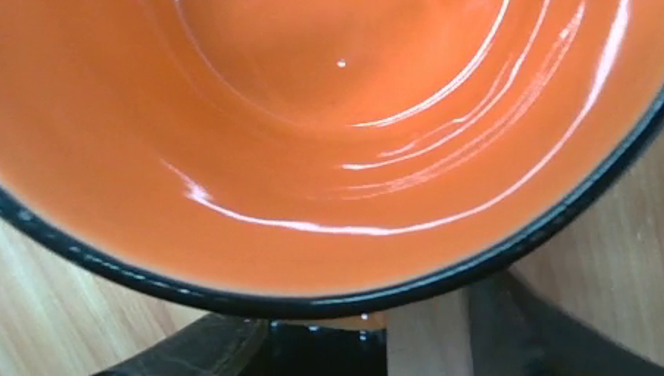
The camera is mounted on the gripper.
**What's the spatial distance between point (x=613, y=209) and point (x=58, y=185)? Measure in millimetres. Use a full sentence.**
Measured in 3D, the distance from point (x=613, y=209) to point (x=58, y=185) is 121 mm.

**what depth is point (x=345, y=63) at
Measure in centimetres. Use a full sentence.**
The estimated depth of point (x=345, y=63) from the camera is 13.5 cm.

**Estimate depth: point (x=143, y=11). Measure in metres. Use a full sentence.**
The estimated depth of point (x=143, y=11) from the camera is 0.122 m.

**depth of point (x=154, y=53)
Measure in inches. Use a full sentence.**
Relative to the camera, point (x=154, y=53) sits at a depth of 4.7 in.

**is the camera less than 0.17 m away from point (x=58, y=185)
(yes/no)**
Yes.

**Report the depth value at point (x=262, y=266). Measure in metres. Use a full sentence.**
The distance from the camera to point (x=262, y=266) is 0.070 m.

